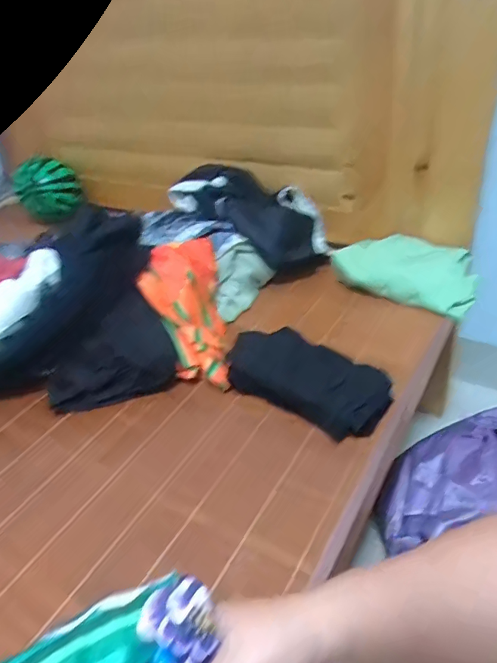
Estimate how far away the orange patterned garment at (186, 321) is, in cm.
66.0
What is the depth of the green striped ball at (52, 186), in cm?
108.7
